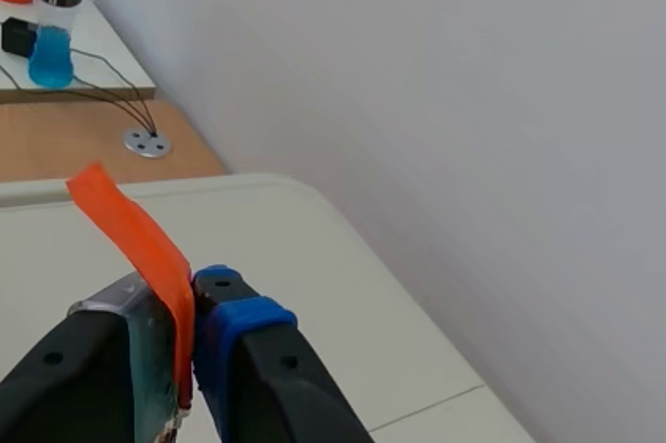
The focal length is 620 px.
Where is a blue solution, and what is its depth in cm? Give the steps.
Position in the image: (52, 51)
Edge pixels: (50, 26), (50, 87)
Apparent size = 87 - 26 = 61 px
True size ≈ 9.1 cm
Distance from the camera = focal length * true size / apparent size = 620 * 9.1 / 61 = 92.5 cm
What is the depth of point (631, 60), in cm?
48.0
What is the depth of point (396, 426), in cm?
42.0
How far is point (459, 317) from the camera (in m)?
0.660
